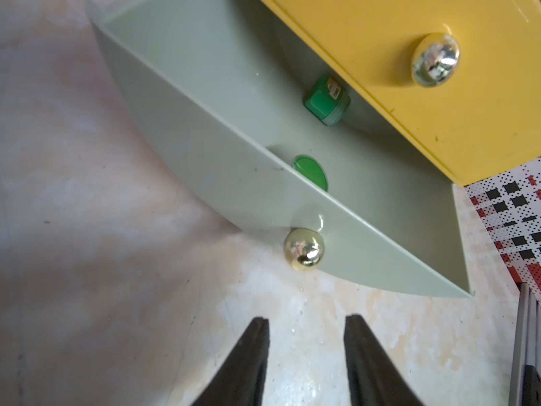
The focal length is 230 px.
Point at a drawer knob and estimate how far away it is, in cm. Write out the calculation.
Location: (435, 57)
Edges: (414, 51), (455, 68)
Span in the image = √((455 - 414)² + (68 - 51)²) = 44 px
Physical span ≈ 2.0 cm
Distance from the camera = focal length · physical span / span in the image = 230 · 2.0 / 44 = 10.5 cm
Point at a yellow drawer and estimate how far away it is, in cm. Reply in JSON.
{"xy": [510, 107], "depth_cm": 13.0}
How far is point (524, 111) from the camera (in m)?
0.131
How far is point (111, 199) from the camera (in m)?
0.132
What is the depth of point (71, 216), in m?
0.119
